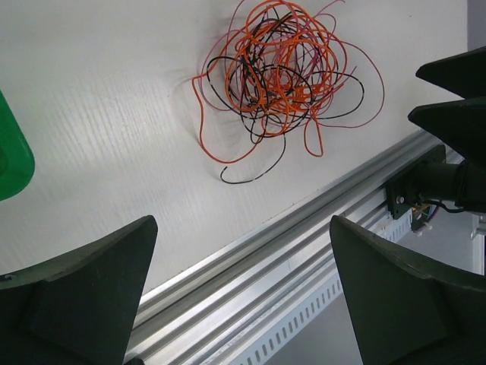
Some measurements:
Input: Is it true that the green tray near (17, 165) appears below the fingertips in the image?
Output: no
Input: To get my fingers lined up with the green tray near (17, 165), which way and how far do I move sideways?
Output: left 11.4 centimeters
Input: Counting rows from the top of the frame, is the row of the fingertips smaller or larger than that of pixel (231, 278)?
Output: smaller
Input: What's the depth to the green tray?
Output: 15.1 centimeters
